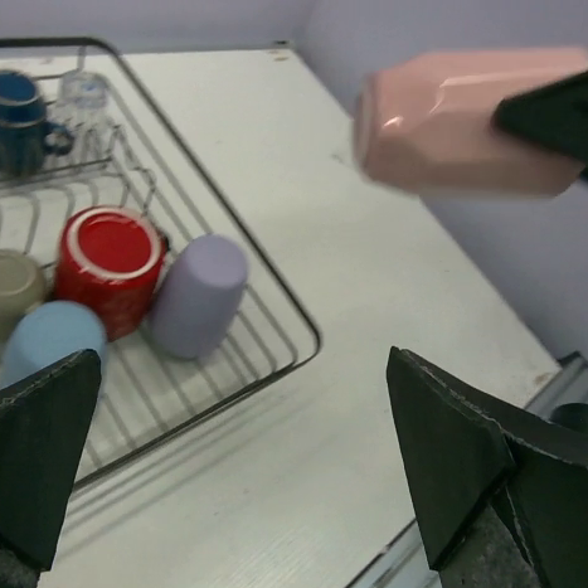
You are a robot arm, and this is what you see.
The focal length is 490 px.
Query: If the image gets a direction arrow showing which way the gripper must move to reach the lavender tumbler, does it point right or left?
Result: left
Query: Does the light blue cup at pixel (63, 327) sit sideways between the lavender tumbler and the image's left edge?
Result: yes
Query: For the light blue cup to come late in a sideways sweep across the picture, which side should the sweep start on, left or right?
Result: right
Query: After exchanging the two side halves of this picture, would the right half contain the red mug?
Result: yes
